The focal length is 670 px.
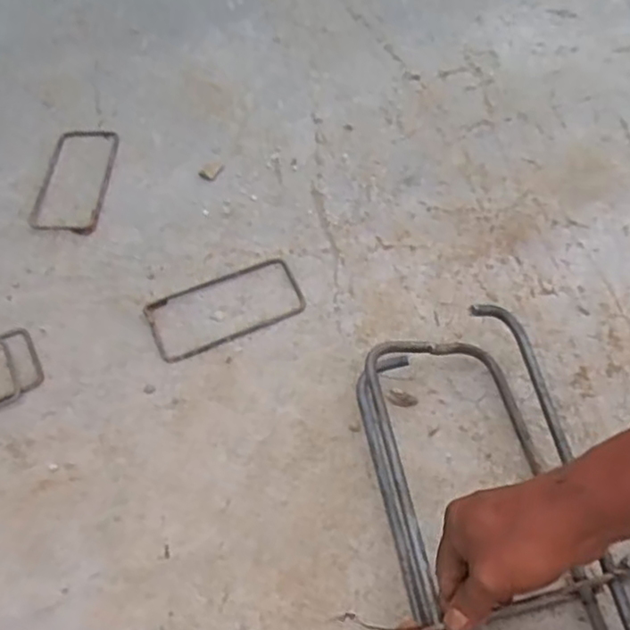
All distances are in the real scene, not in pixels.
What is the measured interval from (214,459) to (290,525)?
88 mm

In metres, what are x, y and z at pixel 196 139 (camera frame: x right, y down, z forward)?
(-0.137, -0.203, 0.779)

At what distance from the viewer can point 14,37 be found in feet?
2.910

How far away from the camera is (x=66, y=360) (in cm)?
62.6

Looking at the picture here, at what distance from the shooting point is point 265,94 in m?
0.822

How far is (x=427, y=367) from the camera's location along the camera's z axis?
2.027 feet

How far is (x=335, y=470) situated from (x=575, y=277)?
1.032 feet

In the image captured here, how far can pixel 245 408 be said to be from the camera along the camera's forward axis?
598mm

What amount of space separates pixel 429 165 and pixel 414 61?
0.585 feet

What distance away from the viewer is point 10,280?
2.231ft

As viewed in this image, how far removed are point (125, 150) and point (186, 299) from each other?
0.741 feet

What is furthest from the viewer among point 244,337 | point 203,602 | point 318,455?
point 244,337

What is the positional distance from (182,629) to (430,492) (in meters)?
0.223

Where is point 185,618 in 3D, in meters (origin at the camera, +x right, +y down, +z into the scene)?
(-0.099, 0.231, 0.509)

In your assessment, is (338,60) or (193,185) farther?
(338,60)

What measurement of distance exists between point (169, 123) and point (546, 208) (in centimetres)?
44.2

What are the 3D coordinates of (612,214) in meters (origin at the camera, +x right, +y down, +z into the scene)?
(0.321, -0.108, 0.725)

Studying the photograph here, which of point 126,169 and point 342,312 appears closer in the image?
point 342,312

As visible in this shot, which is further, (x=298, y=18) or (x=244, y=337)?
(x=298, y=18)

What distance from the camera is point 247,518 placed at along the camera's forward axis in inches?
21.61

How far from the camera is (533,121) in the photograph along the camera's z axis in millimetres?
800

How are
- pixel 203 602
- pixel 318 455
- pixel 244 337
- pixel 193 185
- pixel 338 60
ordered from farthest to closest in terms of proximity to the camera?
pixel 338 60 > pixel 193 185 > pixel 244 337 > pixel 318 455 > pixel 203 602

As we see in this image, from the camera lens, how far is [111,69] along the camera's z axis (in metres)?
0.865
